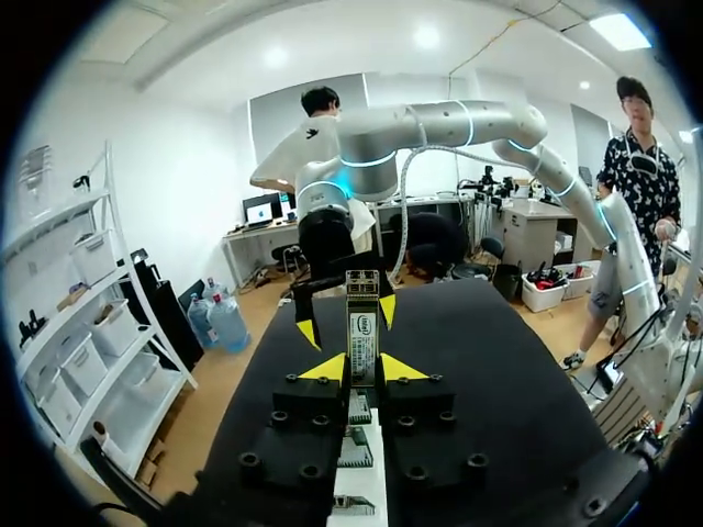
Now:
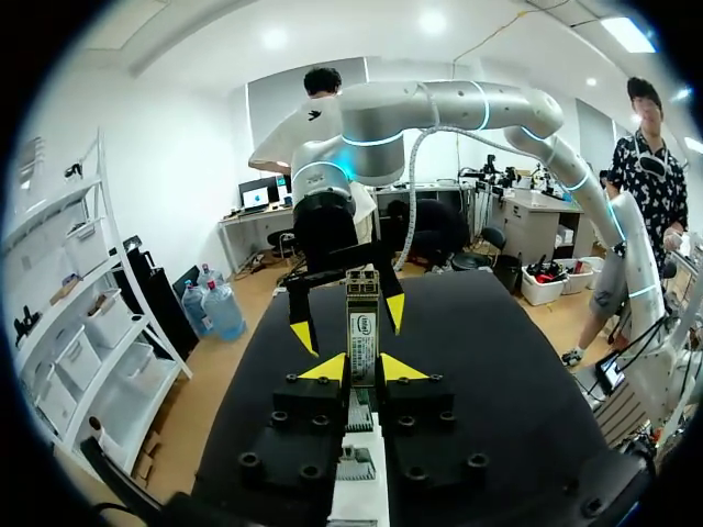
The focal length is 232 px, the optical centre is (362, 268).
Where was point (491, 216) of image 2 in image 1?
[491, 227]
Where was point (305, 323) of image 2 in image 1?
[309, 321]
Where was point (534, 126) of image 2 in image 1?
[519, 138]
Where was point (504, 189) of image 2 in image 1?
[502, 199]
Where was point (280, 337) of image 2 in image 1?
[283, 340]
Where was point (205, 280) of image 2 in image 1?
[211, 293]
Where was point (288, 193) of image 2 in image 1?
[291, 209]
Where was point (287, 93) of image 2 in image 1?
[288, 109]
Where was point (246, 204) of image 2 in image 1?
[250, 220]
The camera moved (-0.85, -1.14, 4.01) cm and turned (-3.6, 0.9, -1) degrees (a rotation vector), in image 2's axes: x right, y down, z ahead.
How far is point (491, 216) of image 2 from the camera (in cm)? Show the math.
Same point in image 1: (491, 227)
Lens distortion: too large to triangulate
Depth ≈ 206.4 cm
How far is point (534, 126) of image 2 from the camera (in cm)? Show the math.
Same point in image 1: (519, 138)
Lens distortion: too large to triangulate
Depth ≈ 30.4 cm
